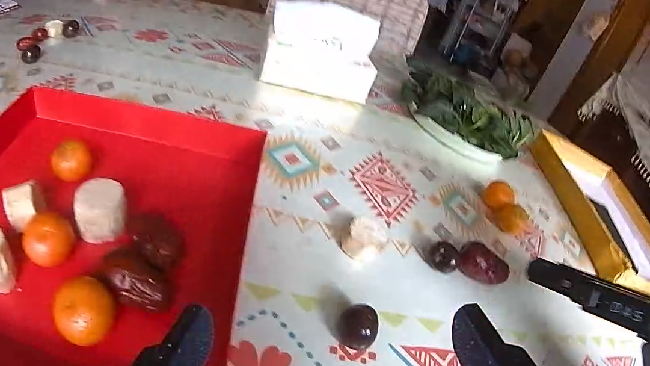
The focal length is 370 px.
Prompt: Which way must the camera pan, right or left, for the red tray @ 186,168 to leave the frame without ever passing the middle?
Response: right

Prompt: Dragging a cursor across the photo from the left edge to the right edge, which would it pass first, the dark round fruit @ 356,328 or the orange @ 82,309?
Response: the orange

